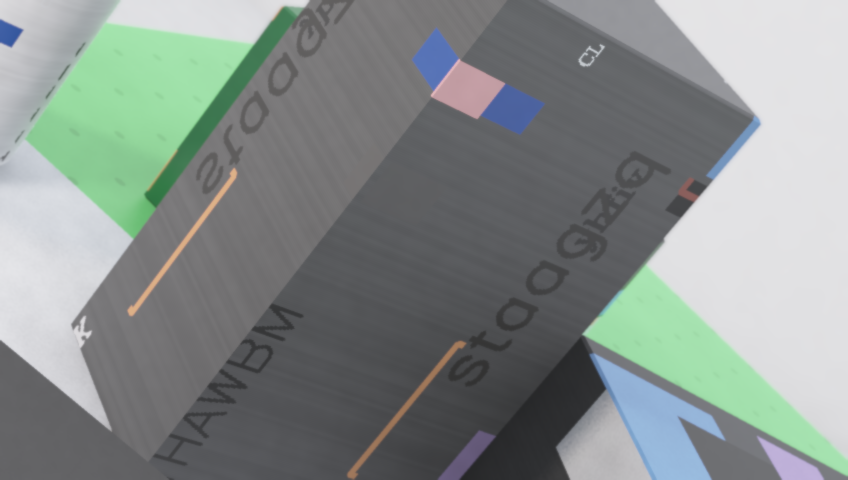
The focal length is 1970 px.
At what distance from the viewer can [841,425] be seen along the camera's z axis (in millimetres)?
3932

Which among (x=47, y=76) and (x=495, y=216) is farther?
(x=47, y=76)

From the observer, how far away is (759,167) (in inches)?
149.10

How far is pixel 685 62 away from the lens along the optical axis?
482mm

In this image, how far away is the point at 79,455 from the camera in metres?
0.425

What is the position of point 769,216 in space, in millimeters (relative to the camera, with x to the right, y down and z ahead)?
(671, -46, 3815)

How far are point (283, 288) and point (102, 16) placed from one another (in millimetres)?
122

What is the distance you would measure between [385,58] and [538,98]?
0.121ft

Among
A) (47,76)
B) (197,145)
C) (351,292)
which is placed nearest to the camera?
(351,292)

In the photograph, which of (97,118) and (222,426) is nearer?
(222,426)

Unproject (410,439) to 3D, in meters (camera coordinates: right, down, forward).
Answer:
(-0.003, 0.052, 0.508)

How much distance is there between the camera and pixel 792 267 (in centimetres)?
384.2

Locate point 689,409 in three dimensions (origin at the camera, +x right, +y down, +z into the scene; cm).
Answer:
(7.0, 4.5, 52.1)

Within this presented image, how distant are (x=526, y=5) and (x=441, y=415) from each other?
123mm

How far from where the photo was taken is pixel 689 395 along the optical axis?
53.0 cm

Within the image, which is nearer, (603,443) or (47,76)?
(603,443)

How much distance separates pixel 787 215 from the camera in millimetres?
3810

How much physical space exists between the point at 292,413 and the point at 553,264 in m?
0.074

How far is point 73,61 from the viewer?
545mm

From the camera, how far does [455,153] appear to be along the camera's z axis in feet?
1.484

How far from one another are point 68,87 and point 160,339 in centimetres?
18.6

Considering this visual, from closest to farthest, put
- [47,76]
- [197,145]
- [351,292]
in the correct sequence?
[351,292] → [47,76] → [197,145]
